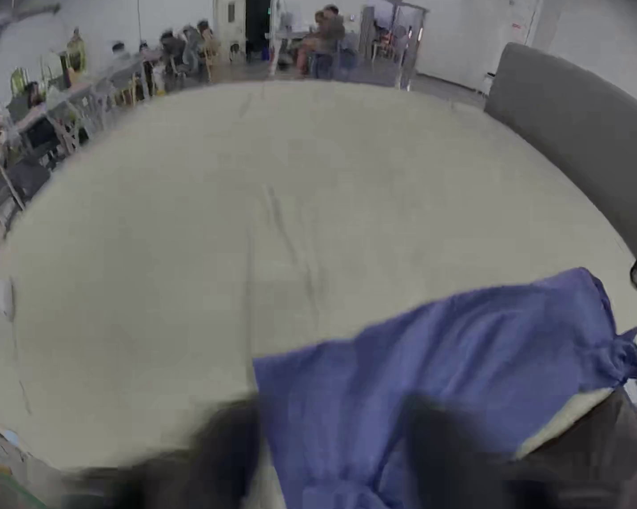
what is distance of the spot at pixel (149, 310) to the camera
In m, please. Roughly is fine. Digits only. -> 0.25
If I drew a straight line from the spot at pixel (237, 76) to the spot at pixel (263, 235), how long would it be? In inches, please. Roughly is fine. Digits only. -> 199
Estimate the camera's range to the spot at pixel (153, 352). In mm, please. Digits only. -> 217
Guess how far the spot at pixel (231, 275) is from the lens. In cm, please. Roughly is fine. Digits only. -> 29
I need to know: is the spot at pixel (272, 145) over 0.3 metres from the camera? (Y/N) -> Y.
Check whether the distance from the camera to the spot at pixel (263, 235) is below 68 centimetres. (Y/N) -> Y.
